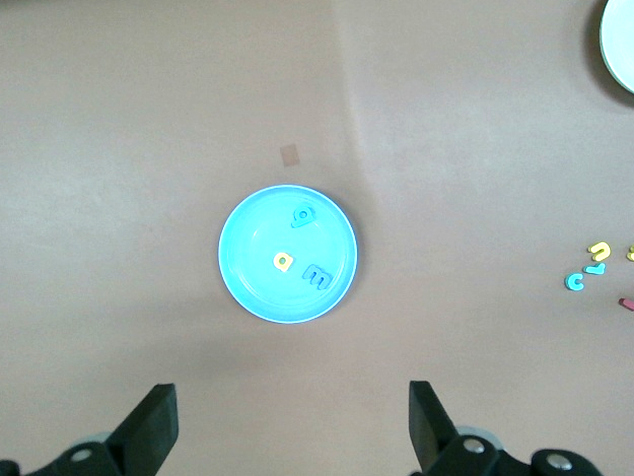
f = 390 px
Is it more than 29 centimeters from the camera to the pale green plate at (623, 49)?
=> Yes.
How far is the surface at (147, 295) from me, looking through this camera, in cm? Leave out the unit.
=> 59.4
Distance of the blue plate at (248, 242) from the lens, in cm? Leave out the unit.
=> 57.3
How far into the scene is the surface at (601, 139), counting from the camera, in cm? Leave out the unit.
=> 55.9
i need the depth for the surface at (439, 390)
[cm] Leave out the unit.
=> 59.1
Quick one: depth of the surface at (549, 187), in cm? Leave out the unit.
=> 56.6
